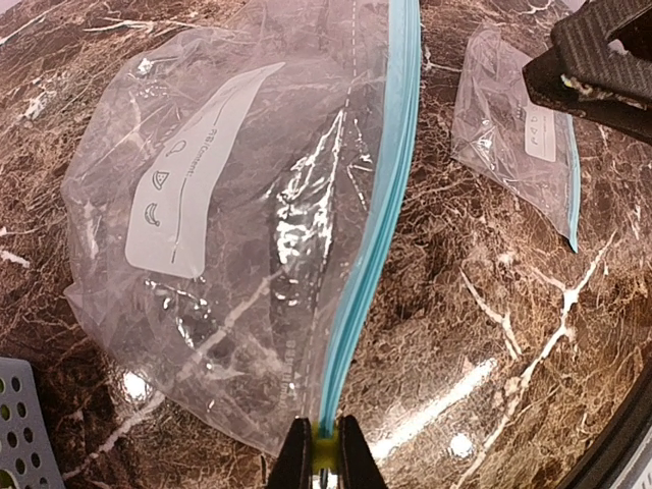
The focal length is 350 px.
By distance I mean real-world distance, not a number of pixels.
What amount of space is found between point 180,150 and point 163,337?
115mm

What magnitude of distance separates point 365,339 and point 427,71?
21.7cm

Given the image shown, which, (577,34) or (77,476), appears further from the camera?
(77,476)

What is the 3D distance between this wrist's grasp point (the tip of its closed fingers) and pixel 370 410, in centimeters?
9.5

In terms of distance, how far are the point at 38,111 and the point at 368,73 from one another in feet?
0.890

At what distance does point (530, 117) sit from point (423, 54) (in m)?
0.106

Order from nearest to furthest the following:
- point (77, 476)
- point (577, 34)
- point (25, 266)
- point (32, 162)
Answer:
point (577, 34) < point (77, 476) < point (25, 266) < point (32, 162)

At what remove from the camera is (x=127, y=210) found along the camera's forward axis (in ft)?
0.619

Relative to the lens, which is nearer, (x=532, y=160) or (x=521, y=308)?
(x=521, y=308)

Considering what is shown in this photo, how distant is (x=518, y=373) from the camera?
190mm

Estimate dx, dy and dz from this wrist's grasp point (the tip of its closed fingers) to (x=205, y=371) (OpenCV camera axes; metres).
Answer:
(-0.062, 0.013, 0.080)

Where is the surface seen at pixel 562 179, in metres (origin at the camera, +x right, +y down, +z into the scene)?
(0.198, -0.053, 0.231)

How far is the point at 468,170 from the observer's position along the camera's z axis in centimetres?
22.9

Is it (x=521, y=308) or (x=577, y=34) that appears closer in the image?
(x=577, y=34)

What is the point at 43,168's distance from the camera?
7.66 inches

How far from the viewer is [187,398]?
16.7 cm

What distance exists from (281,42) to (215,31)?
5.9cm

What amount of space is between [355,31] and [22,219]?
29.8 cm

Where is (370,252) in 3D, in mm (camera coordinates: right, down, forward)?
(15, 2, 97)

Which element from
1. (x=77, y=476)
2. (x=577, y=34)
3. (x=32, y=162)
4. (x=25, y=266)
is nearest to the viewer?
(x=577, y=34)

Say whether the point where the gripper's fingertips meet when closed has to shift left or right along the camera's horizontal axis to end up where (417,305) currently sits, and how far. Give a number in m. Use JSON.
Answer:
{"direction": "right", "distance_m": 0.056}

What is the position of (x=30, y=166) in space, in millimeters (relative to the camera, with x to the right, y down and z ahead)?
(-213, -59, 194)

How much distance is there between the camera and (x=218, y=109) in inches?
8.70

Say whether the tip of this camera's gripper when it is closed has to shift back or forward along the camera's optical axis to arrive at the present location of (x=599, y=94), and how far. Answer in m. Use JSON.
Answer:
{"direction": "back", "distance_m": 0.027}

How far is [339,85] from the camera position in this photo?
23.7 centimetres

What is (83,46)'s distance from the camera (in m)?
0.231

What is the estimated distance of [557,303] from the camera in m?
0.207
